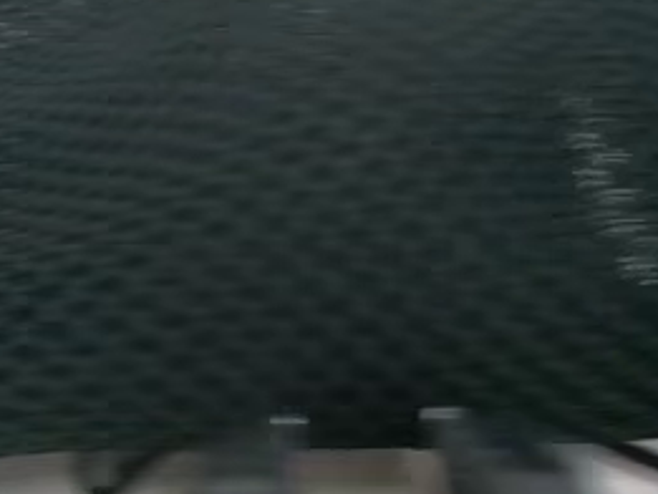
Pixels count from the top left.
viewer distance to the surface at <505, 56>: 11.8 centimetres
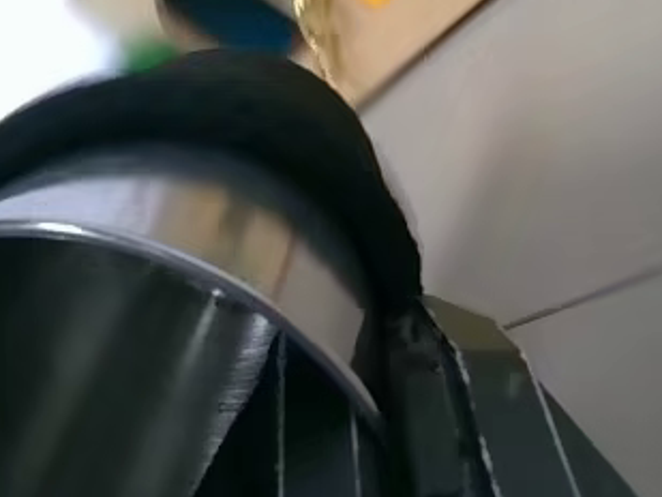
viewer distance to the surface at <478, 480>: 6.4 centimetres
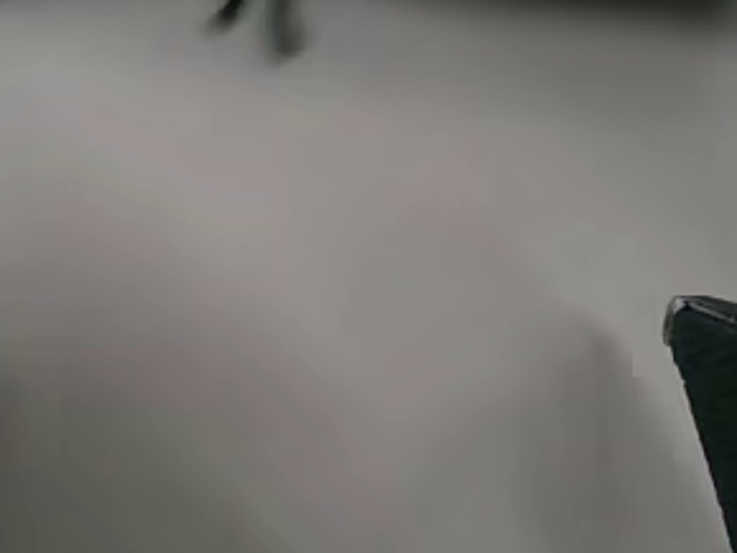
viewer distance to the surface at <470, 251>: 11.7 centimetres
